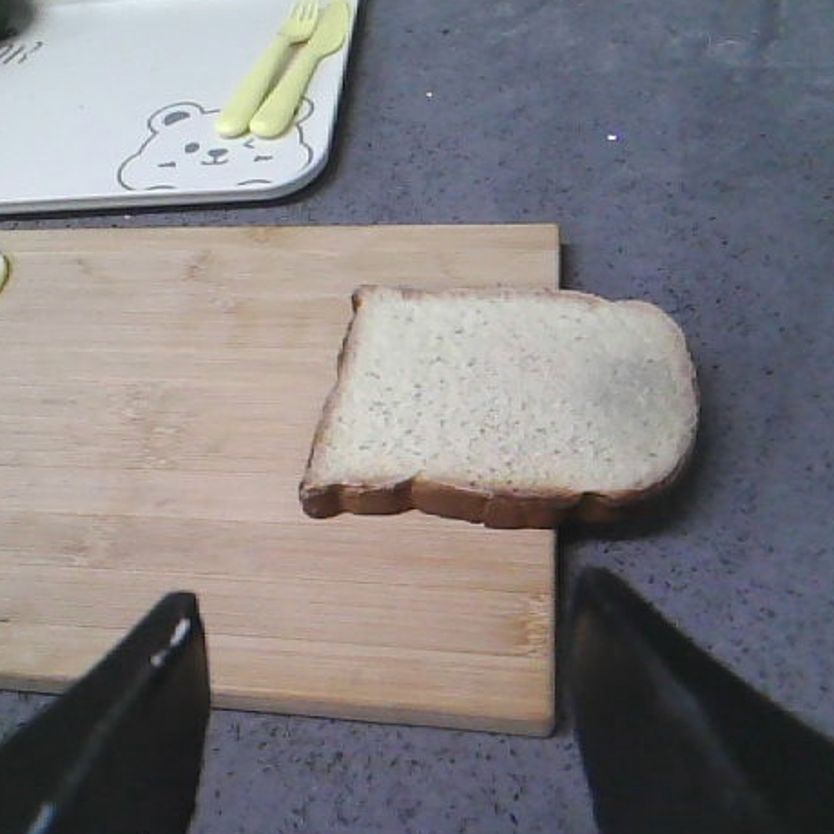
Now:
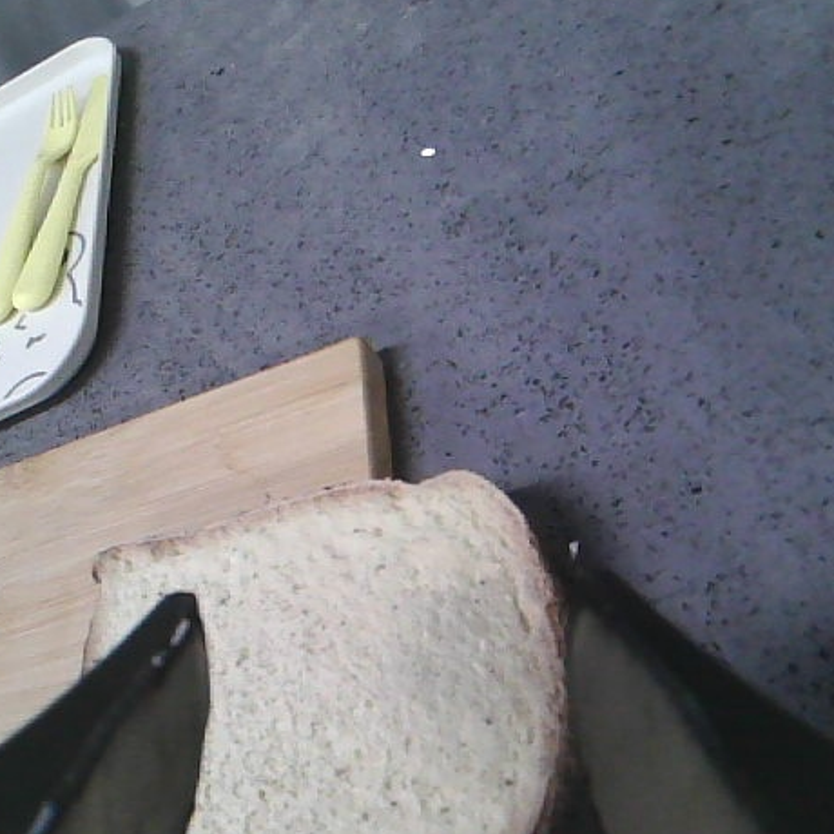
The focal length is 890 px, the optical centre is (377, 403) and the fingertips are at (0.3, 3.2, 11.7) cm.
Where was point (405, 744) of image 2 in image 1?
[586, 424]
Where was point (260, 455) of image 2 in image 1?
[472, 271]
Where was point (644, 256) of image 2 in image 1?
[759, 242]
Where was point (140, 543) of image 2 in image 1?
[393, 287]
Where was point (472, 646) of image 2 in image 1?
[638, 389]
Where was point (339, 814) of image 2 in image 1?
[538, 449]
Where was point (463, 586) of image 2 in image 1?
[636, 360]
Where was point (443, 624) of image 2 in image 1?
[620, 375]
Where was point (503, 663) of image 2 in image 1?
[658, 401]
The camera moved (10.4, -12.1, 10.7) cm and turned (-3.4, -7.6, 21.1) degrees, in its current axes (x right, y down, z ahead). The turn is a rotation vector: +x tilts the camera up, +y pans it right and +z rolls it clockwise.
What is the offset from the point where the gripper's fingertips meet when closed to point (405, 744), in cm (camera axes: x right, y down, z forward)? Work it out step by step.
Match in image 1: (586, 424)
Lens distortion: small
With the camera's turn undone = (586, 424) rotated by (3.4, 7.6, -21.1) degrees = (697, 270)
Disparity in y = 270 - 744 = -474 px
Pixels from centre = 270 - 403 = -133 px
Depth = (focal length * move down - pixels from centre * move ahead) / disparity = (890 * (-12.1) - (-133) * 10.7) / (-474) = (-10769 - (-1423.1)) / (-474) = -9345.9 / (-474) = 19.7 cm
Right of the camera = (x - centre x) * depth / focal length = (405 - 377) * 19.7 / 890 = 0.6 cm
Down from the camera = (y - centre y) * depth / focal length = (744 - 403) * 19.7 / 890 = 7.5 cm
From the fingertips = (right, down, depth) - fingertips = (0.6, 7.5, 19.7) - (0.3, 3.2, 11.7) = (0.3, 4.3, 8.0) cm
Between the fingers? no
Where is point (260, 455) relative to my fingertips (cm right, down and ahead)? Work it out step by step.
Match in image 1: (472, 271)
Lens distortion: small
With the camera's turn undone = (472, 271) rotated by (3.4, 7.6, -21.1) degrees = (527, 166)
Disparity in y = 166 - 455 = -289 px
Pixels from centre = 166 - 403 = -237 px
Depth = (focal length * move down - pixels from centre * move ahead) / disparity = (890 * (-12.1) - (-237) * 10.7) / (-289) = (-10769 - (-2535.9)) / (-289) = -8233.1 / (-289) = 28.5 cm
Right of the camera = (x - centre x) * depth / focal length = (260 - 377) * 28.5 / 890 = -3.7 cm
Down from the camera = (y - centre y) * depth / focal length = (455 - 403) * 28.5 / 890 = 1.7 cm
From the fingertips = (right, down, depth) - fingertips = (-3.7, 1.7, 28.5) - (0.3, 3.2, 11.7) = (-4.0, -1.5, 16.8) cm
Between the fingers? no
